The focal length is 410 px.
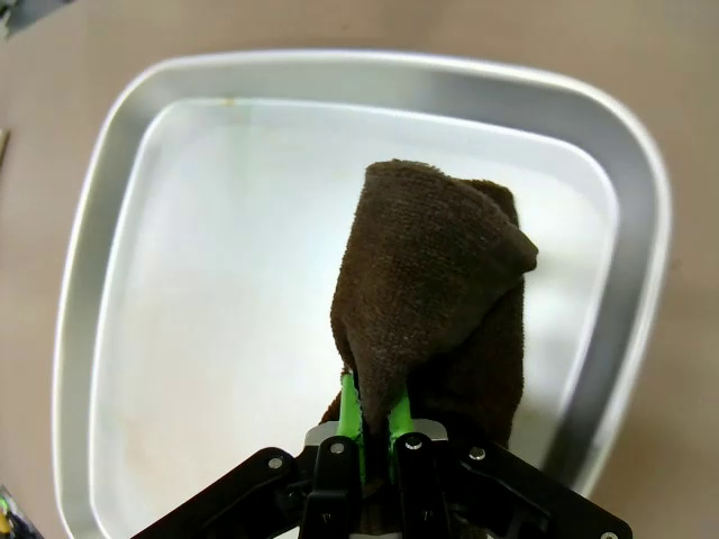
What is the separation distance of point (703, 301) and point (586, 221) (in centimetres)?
6.3

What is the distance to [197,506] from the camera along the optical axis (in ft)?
0.252

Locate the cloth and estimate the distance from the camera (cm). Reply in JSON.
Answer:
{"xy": [433, 282], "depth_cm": 11.6}

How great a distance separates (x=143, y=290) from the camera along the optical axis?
0.220 m

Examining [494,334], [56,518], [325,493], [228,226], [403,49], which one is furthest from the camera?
[56,518]

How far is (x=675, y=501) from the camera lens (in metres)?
0.122

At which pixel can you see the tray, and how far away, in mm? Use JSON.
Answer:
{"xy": [360, 67], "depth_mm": 163}

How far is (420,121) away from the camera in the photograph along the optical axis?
0.171 metres

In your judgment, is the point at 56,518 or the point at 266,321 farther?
the point at 56,518

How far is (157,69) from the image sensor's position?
0.198 meters

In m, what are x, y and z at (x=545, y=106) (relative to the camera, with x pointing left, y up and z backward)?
(-0.073, 0.068, -0.141)

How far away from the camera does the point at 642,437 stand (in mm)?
132

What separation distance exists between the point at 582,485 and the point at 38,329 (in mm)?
386

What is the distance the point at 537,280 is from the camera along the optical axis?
152 millimetres

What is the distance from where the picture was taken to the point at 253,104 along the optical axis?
0.202m

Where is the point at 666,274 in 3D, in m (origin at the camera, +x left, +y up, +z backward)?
(-0.124, 0.001, -0.134)

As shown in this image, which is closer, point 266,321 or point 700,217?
point 700,217

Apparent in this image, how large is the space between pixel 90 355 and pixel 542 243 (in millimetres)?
271

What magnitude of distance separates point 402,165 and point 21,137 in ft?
1.438
